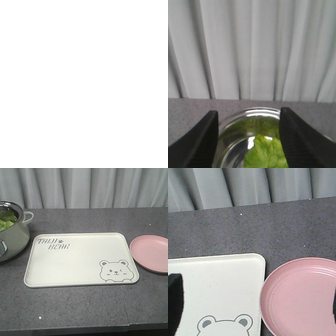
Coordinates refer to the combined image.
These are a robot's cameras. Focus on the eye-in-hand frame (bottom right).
distance left right from fingers to the tray at 222,278?
8.1cm to the left
gripper has to go right for the pink plate at 310,303? Return a boolean.
true
How far must you still advance to be level with the tray at 222,278?
36.6cm
how far is the pink plate at 310,303 off the gripper line vertically in the hand cam
21.6cm down
